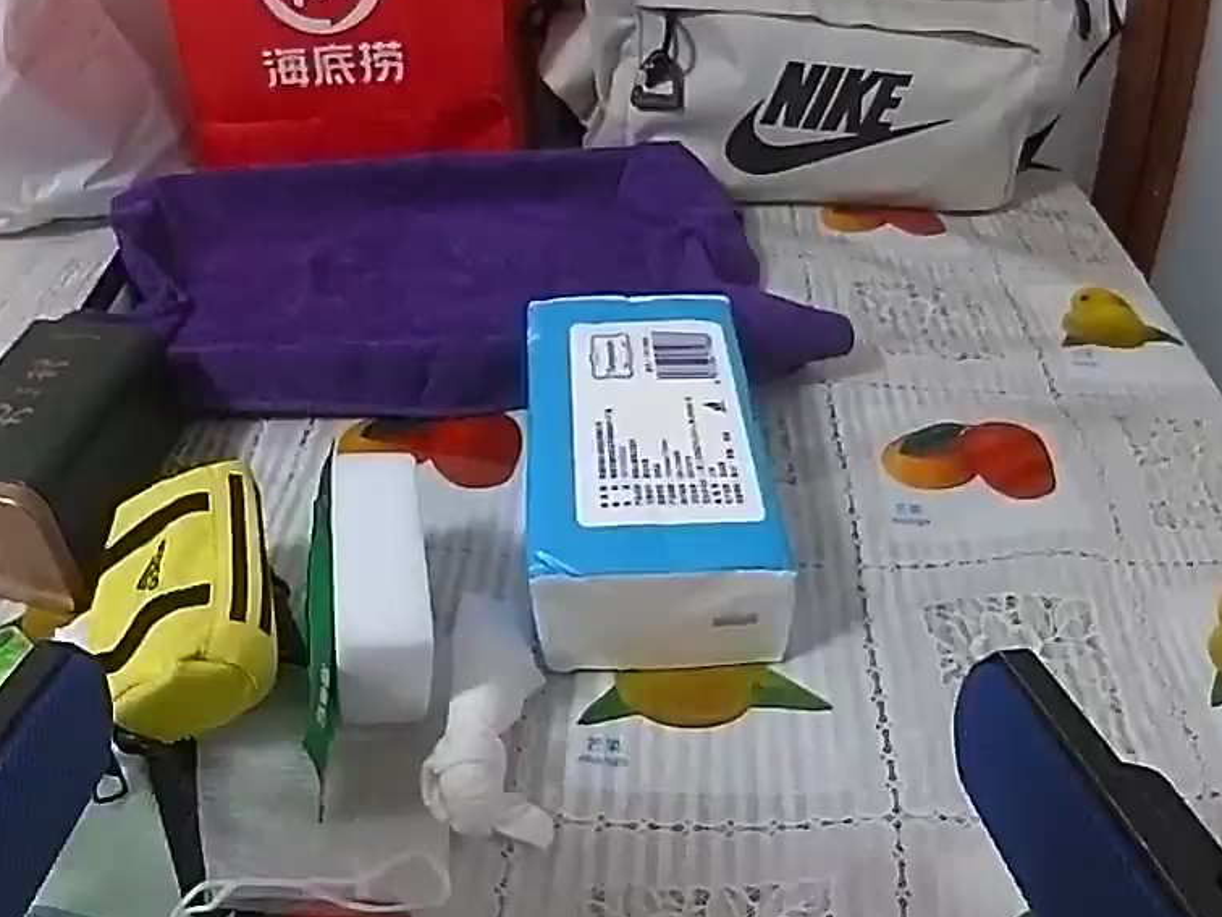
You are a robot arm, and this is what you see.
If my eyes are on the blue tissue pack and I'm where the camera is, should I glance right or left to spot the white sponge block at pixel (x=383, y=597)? left
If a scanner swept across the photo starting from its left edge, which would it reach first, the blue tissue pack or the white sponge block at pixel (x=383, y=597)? the white sponge block
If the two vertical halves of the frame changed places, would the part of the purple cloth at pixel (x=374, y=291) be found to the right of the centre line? yes
